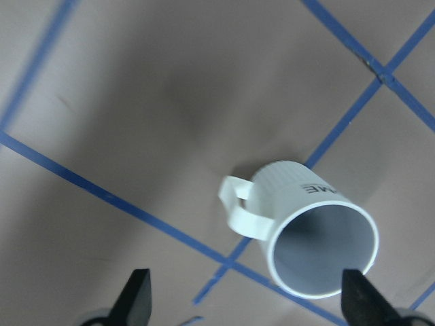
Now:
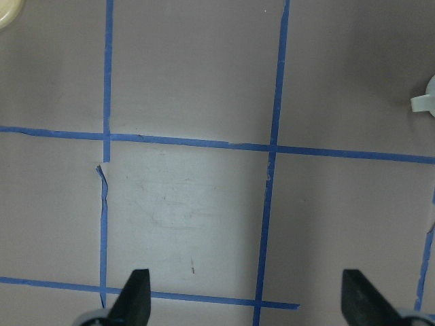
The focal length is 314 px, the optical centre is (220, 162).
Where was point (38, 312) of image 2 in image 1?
out of view
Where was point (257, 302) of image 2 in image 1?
out of view
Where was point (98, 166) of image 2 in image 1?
out of view
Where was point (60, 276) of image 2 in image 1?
out of view
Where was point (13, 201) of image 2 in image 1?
out of view
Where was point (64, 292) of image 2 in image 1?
out of view
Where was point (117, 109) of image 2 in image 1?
out of view
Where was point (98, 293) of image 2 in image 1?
out of view
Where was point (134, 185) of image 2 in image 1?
out of view
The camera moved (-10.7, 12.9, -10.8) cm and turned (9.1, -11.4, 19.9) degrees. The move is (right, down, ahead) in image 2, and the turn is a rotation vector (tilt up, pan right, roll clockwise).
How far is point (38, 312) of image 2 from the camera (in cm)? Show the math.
In image 1: out of view, so can't triangulate
Depth ≈ 49.7 cm
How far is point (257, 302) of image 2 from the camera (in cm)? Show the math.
In image 1: out of view, so can't triangulate
Depth ≈ 48.3 cm
